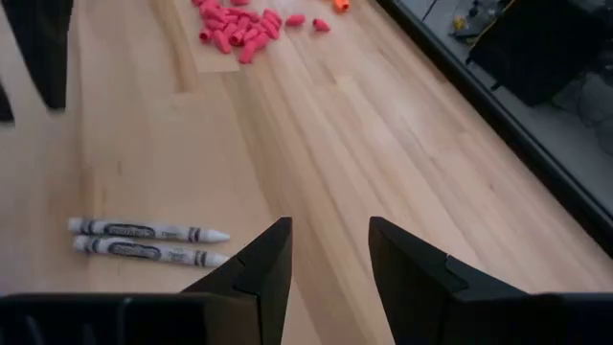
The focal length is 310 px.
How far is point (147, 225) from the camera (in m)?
0.190
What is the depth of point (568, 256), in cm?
26.2
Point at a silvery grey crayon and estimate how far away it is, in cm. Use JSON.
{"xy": [81, 225], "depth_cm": 18.2}
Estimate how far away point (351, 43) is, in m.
0.385
